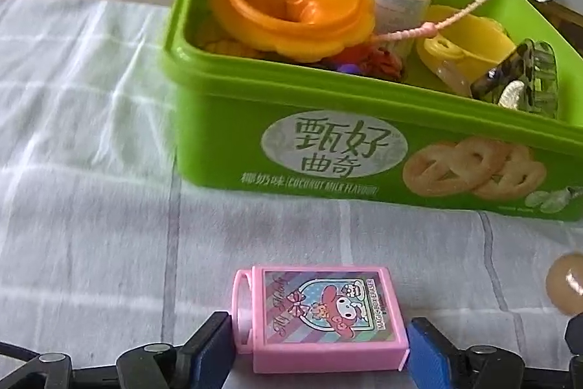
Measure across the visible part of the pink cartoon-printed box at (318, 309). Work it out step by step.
True span ≈ 3.6 cm
Edge pixels: (318, 266), (320, 372)
Span in pixels = √((320 - 318)² + (372 - 266)²) = 106 px
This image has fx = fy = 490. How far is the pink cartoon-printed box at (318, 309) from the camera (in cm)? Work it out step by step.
Distance from the camera = focal length × true span / span in pixels = 490 × 3.6 / 106 = 16.6 cm
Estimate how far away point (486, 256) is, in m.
0.218
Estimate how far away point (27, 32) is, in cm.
24.0
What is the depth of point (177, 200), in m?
0.192
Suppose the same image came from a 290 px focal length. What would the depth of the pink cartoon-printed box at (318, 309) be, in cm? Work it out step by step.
Distance from the camera = focal length × true span / span in pixels = 290 × 3.6 / 106 = 9.8 cm
